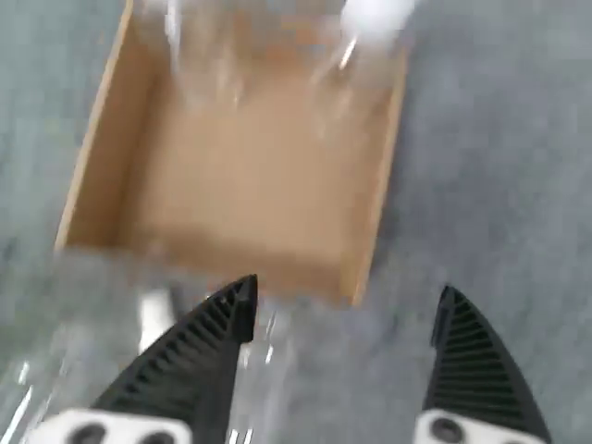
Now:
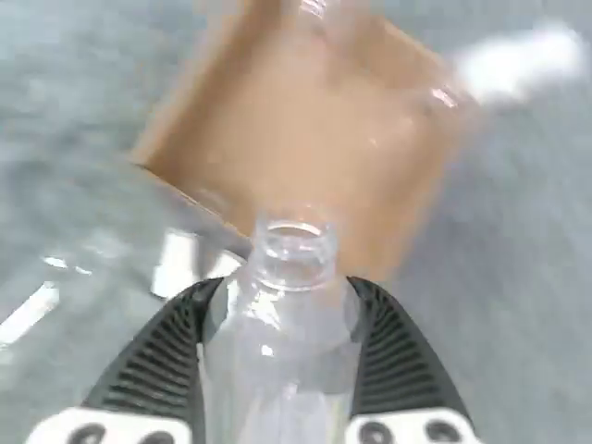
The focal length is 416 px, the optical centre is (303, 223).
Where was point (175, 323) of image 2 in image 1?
on the gripper
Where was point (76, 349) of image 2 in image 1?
out of view
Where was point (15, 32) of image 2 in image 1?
out of view
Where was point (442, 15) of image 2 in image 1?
out of view
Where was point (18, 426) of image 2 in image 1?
out of view
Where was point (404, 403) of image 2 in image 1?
on the gripper
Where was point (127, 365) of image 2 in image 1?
on the gripper
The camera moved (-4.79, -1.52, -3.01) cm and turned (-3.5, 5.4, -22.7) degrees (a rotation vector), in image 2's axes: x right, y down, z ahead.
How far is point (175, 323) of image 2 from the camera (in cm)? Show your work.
Same point in image 1: it moves with the camera, so can't triangulate
Estimated depth: about 10.7 cm
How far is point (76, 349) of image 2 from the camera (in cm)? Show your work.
Same point in image 1: out of view, so can't triangulate
Estimated depth: about 27.6 cm
